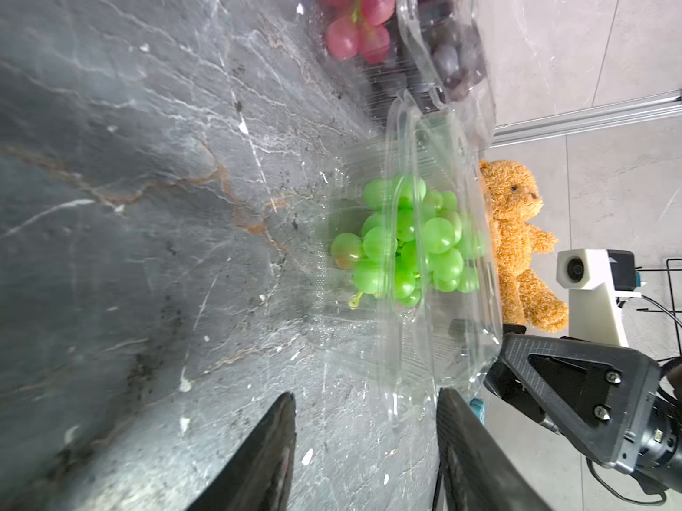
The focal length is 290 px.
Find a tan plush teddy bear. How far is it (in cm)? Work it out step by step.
Location: (530, 300)
Edges: (512, 161), (537, 327)
Apparent size = √((537 − 512)² + (327 − 161)²) = 168 px
Physical size ≈ 27.9 cm
Depth = focal length × physical size ÷ apparent size = 290 × 27.9 ÷ 168 = 48.2 cm
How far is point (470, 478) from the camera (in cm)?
6.9
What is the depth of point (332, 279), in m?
0.171
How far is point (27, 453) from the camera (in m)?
0.068
